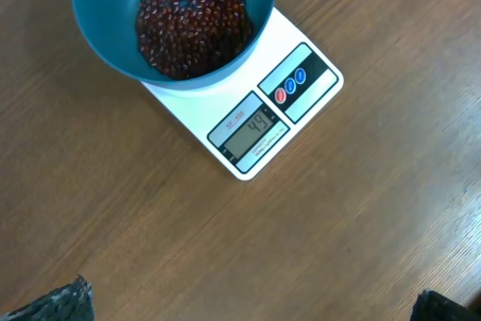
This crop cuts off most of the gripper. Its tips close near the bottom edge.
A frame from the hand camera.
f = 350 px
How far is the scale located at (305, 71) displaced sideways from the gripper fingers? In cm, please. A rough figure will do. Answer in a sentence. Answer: It comes to 5 centimeters to the right.
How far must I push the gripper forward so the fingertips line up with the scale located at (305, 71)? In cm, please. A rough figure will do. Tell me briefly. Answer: Approx. 30 centimeters.
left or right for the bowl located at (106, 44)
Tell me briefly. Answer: Left for the bowl located at (106, 44).
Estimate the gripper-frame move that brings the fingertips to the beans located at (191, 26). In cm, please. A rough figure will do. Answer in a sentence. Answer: You'd move 7 centimeters to the left, 6 centimeters up and 30 centimeters forward.
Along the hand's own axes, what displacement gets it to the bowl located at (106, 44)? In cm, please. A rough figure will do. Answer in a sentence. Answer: The fingertips will meet the bowl located at (106, 44) after a gripper-frame move of 13 centimeters to the left, 5 centimeters up and 25 centimeters forward.
